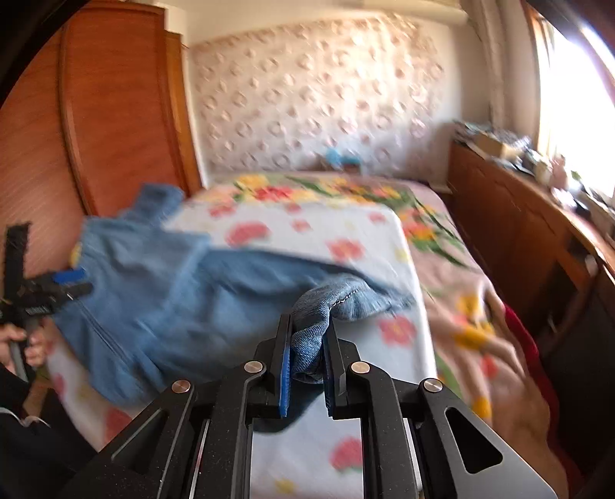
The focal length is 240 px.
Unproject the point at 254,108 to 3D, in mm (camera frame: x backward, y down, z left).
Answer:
(-1743, -1401, 447)

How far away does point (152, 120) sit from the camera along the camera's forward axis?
3.075 feet

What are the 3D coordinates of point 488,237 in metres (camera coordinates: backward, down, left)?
(-1.183, -0.178, -1.177)

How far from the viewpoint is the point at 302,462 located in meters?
0.137

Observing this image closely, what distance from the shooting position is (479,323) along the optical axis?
48.5 centimetres

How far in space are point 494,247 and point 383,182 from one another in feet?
2.714

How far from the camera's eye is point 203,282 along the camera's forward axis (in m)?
0.306

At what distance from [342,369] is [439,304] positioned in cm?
59.9

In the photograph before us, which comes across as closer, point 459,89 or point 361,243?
point 361,243

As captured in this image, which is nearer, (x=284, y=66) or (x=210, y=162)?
(x=284, y=66)

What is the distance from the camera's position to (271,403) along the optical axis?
0.064m

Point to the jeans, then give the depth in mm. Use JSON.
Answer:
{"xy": [162, 292], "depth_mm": 284}

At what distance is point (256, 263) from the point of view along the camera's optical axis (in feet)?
1.048

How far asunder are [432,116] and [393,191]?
1.066 metres

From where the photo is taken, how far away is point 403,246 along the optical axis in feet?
1.198

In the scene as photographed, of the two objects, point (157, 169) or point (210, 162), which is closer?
point (157, 169)

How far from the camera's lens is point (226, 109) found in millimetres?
1765

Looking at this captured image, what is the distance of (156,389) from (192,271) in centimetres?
17.8
